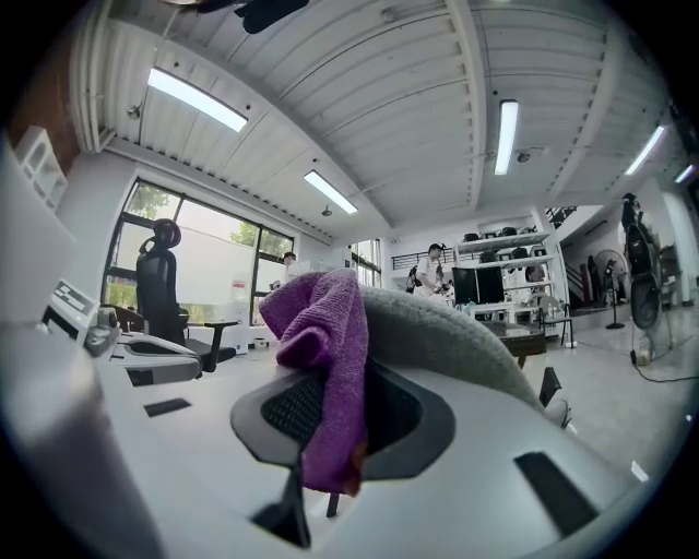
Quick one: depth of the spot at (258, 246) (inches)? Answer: ~134.6in
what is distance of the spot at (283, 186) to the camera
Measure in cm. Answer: ~273.6cm
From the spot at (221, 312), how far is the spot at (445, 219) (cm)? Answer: ~516.2cm
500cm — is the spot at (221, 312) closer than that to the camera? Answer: yes
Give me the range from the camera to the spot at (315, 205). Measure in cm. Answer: ~341.9cm
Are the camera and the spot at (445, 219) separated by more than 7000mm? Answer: no
